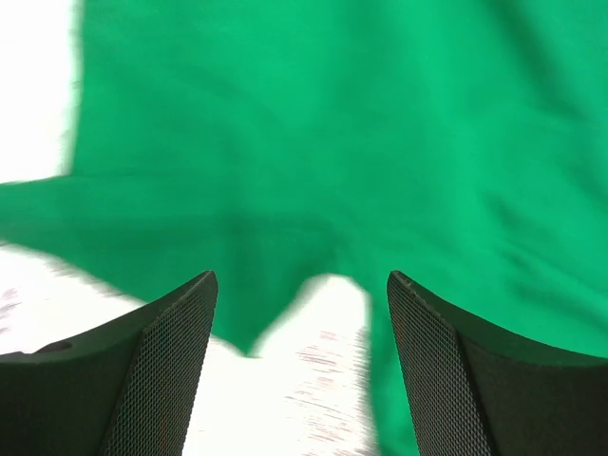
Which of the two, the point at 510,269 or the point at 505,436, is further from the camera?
the point at 510,269

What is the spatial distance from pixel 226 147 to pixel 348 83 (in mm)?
77

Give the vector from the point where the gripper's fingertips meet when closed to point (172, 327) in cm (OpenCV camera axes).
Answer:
(-3.4, 0.7, -4.8)

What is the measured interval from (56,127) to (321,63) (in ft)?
0.480

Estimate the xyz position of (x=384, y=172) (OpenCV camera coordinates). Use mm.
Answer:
(47, -35, 218)

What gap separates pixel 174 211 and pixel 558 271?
0.808 feet

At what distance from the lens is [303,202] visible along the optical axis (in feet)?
0.693

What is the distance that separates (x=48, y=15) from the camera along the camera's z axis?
18.9cm

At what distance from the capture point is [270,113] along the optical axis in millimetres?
205

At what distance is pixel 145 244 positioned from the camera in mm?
203

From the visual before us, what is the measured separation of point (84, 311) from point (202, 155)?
111 millimetres

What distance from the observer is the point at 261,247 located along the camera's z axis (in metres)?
0.212

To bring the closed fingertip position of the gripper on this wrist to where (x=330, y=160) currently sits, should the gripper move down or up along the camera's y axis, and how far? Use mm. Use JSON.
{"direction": "up", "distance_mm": 60}

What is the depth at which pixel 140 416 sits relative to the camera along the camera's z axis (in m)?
0.082

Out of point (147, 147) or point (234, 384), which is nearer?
point (147, 147)

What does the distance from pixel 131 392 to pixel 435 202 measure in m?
0.195

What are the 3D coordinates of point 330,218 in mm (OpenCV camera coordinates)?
(15, -8, 215)

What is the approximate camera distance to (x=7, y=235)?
18.2cm

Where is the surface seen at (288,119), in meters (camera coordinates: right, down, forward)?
(-0.009, -0.063, 0.207)

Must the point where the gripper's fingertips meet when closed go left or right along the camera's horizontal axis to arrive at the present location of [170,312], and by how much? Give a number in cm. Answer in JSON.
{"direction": "left", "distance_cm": 3.5}

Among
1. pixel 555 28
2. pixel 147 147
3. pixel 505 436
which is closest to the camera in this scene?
pixel 505 436

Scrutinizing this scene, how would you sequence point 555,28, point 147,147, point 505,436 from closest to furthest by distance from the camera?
point 505,436 → point 147,147 → point 555,28

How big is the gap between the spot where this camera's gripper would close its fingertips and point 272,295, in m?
0.075

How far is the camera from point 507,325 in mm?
246

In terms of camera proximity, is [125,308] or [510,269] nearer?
[125,308]

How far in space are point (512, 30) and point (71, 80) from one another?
25.1 centimetres

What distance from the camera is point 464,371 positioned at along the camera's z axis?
78 mm
